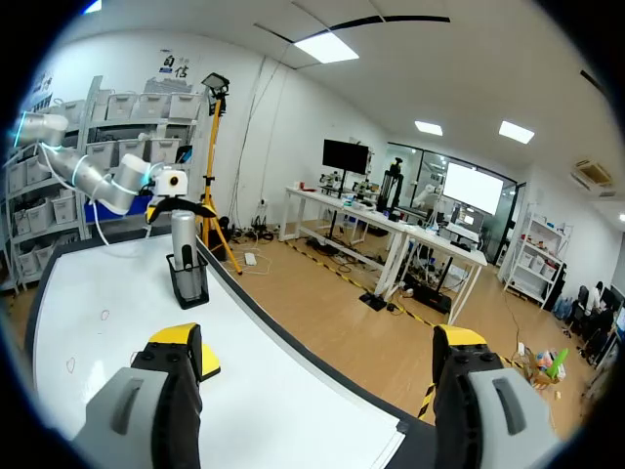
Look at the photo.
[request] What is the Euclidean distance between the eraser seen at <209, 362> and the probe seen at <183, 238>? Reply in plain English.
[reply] The 3D distance between the eraser seen at <209, 362> and the probe seen at <183, 238> comes to 225 millimetres.
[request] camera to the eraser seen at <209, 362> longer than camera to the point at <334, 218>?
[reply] No
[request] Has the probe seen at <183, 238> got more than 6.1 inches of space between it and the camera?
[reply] Yes
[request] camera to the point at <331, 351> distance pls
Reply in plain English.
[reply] Looking through the camera, the point at <331, 351> is about 1238 millimetres away.
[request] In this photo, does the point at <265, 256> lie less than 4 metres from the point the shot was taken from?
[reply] Yes
